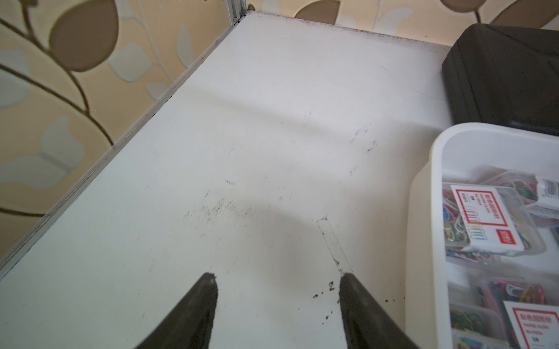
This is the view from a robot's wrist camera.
Q1. Horizontal and vertical move so the jaws point at the black case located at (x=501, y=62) (cm)? Round it.
A1. Right by 26 cm, up by 9 cm.

Q2. Distance the end effector must still advance to draw even with the black case (cm)? Round it.
A2. 20 cm.

